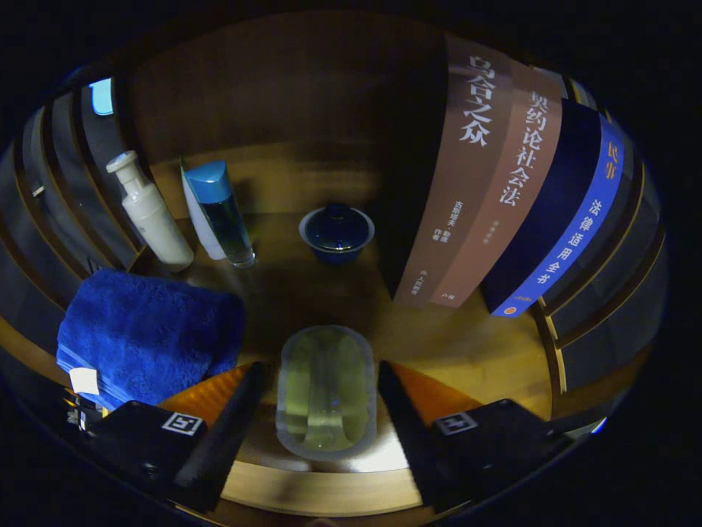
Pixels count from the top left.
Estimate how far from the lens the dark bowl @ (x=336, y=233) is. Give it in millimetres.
Roughly 232 mm.

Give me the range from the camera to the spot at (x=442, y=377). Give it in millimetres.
Maybe 181 mm.

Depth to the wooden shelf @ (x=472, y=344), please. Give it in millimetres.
It's roughly 204 mm from the lens.

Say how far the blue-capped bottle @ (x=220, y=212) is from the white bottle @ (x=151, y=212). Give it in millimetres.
Straight line: 89 mm.

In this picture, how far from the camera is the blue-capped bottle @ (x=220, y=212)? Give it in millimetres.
Depth: 189 mm.

